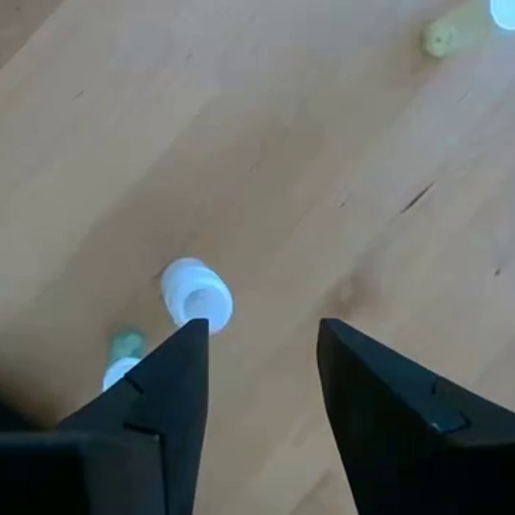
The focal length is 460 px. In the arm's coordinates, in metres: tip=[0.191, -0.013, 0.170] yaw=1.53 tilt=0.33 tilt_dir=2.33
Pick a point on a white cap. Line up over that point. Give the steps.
White cap: pixel (196, 293)
Where the gripper would land: (166, 259)
Offset right in the image ≈ 0.008 m
Offset up in the image ≈ -0.012 m
Image right, in the arm's axes = (cos(yaw), sin(yaw)) = (cos(1.53), sin(1.53)) = (0.041, 0.999)
Image up, in the arm's axes = (-sin(yaw), cos(yaw)) = (-0.999, 0.041)
Move = offset right × image right + offset up × image up = 0.008 × (0.041, 0.999) + (-0.012) × (-0.999, 0.041) = (0.012, 0.008) m
Goal = tip + move = (0.191, -0.013) + (0.012, 0.008) = (0.203, -0.005) m
Distance to move = √(0.012² + 0.008²) = 0.014 m
Lined up before moving (within 0.02 m)? 0.014 < 0.02, so yes
